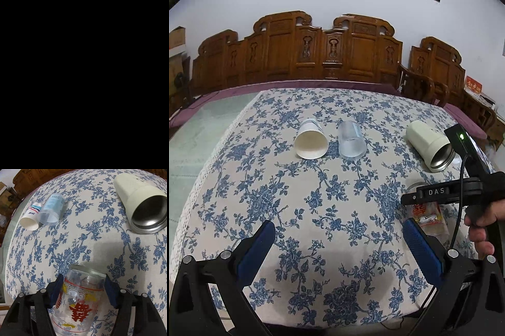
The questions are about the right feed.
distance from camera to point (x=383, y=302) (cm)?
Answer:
That's 15.5 centimeters.
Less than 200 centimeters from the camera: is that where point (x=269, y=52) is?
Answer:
Yes
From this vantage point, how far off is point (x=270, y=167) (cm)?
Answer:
31.3 centimeters from the camera.
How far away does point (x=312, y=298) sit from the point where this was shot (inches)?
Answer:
Roughly 6.2 inches.
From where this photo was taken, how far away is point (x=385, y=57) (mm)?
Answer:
Estimated at 1093 millimeters.
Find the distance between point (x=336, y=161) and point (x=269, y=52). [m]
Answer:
Straight line: 1.337 meters.
